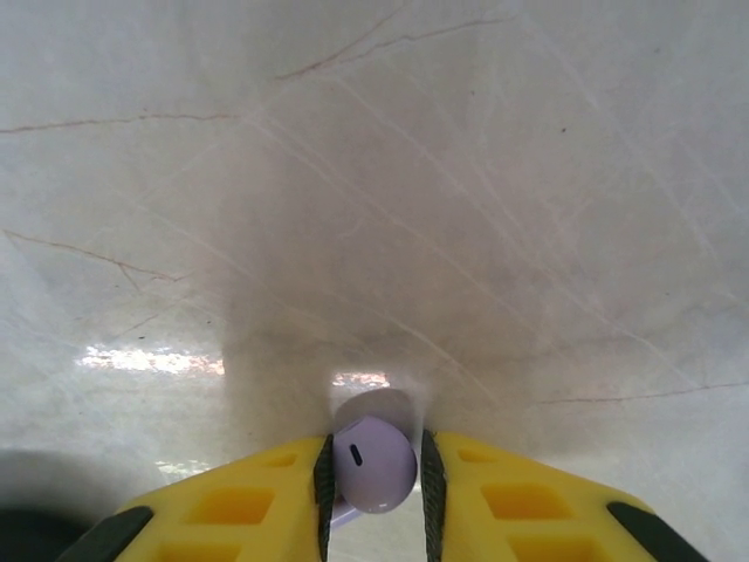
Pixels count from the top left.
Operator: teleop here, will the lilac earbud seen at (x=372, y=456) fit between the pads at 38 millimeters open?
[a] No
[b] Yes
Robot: [b] Yes
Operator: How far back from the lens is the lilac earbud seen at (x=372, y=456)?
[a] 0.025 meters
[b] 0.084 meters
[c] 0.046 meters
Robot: [b] 0.084 meters
